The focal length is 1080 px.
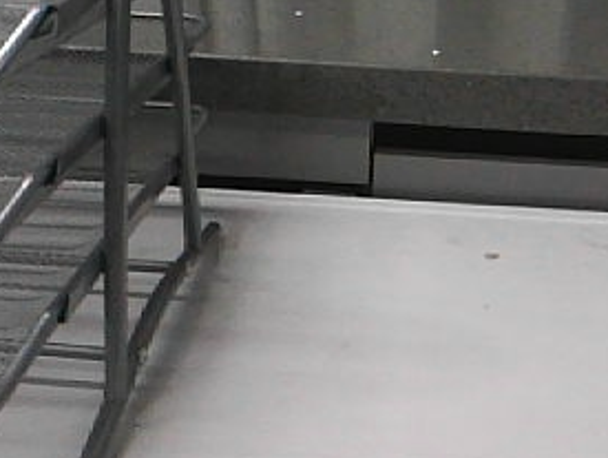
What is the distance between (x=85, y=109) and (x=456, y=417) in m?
0.216

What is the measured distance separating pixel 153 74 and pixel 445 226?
24.3cm

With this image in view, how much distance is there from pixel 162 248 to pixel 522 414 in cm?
24.2

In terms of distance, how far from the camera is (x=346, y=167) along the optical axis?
2.405 feet

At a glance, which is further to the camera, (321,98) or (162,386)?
(321,98)

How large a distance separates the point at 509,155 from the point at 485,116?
4.0cm

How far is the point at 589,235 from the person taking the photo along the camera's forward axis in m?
0.684

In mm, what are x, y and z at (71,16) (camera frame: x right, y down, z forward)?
(-85, -78, 412)

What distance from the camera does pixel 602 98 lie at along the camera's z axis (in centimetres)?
68.8

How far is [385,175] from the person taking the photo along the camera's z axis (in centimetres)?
73.8

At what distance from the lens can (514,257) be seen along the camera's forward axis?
65.6 cm

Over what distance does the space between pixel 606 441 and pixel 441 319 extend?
0.443ft

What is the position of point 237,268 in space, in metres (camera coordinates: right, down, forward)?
(-0.039, 0.024, 0.643)

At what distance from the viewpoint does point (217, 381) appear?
0.522 meters

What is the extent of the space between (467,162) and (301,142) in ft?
0.369

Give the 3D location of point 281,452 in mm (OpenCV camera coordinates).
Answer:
(-9, 96, 464)

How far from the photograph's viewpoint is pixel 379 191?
74.3 centimetres

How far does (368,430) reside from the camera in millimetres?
478

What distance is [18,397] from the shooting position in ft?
1.673

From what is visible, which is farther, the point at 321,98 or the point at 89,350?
the point at 321,98
